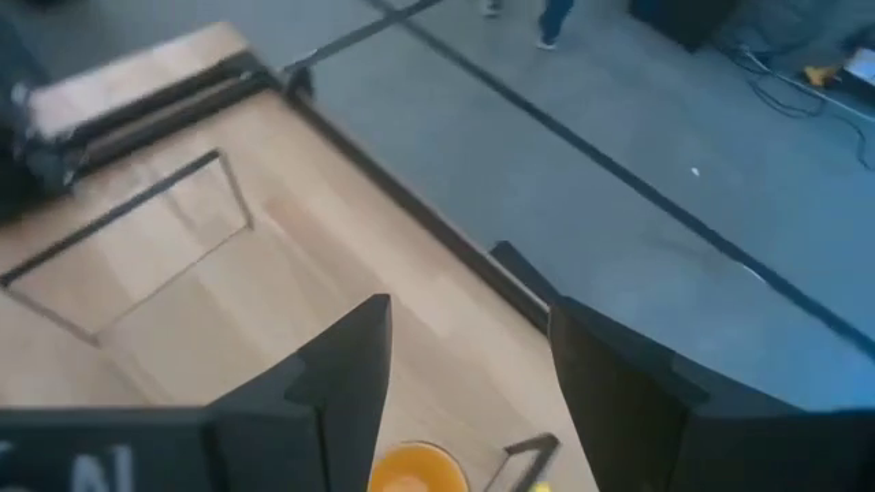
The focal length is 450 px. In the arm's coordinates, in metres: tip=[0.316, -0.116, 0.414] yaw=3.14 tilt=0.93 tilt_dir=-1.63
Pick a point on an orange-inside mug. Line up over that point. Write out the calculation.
Orange-inside mug: at (417, 469)
Spot straight below the gripper: (422, 471)
Gap right in the picture ≈ -0.003 m
Gap up in the picture ≈ 0.003 m
Picture right, in the arm's axes = (cos(yaw), sin(yaw)) = (cos(3.14), sin(3.14)) = (-1.000, 0.002)
Picture up, in the arm's axes = (-sin(yaw), cos(yaw)) = (-0.002, -1.000)
Move = gap right × picture right + gap up × picture up = -0.003 × (-1.000, 0.002) + 0.003 × (-0.002, -1.000) = (0.003, -0.003) m
Target = tip + move = (0.316, -0.116) + (0.003, -0.003) = (0.319, -0.119) m
Length of the move = √(0.003² + (-0.003)²) = 0.004 m
Lined up to begin with (within 0.02 m)? 0.004 < 0.02, so yes
